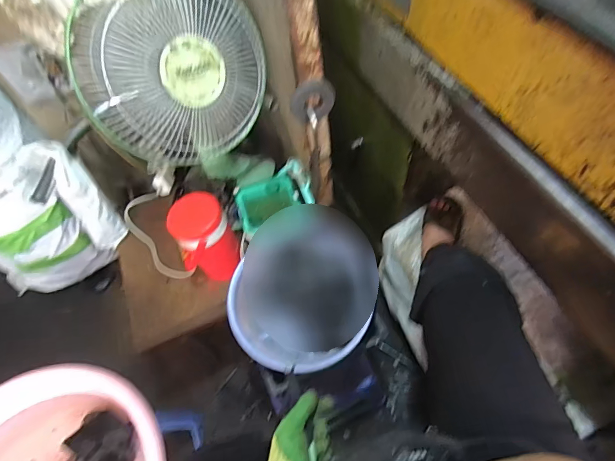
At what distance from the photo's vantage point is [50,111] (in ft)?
3.412

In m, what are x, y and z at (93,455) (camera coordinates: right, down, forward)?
(-0.382, 0.404, 0.699)

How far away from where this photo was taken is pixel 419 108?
0.664 m

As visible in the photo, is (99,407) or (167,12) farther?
(99,407)

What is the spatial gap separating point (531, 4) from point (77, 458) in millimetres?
963

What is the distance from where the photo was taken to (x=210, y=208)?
74.9 cm

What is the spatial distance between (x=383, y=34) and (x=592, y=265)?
536 mm

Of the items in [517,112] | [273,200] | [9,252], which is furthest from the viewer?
[9,252]

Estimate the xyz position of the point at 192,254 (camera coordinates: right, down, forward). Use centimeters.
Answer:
(-23.9, 5.0, 80.3)

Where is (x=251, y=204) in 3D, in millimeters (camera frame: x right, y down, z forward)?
(-116, -55, 804)

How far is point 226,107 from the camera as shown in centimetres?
75.0

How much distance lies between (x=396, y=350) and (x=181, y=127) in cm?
88.2

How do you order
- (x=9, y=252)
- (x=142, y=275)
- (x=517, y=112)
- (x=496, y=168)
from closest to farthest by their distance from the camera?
1. (x=517, y=112)
2. (x=496, y=168)
3. (x=142, y=275)
4. (x=9, y=252)

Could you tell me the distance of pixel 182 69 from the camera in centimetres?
67.2

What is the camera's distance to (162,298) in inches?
34.80

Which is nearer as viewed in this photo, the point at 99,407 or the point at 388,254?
the point at 99,407

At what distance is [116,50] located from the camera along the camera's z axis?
62.6cm

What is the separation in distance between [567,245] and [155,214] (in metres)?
0.929

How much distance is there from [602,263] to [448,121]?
0.988ft

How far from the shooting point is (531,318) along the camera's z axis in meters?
0.756

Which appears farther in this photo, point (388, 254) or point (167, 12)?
point (388, 254)

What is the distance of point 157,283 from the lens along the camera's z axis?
0.912 m

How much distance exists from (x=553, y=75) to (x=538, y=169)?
0.115 m
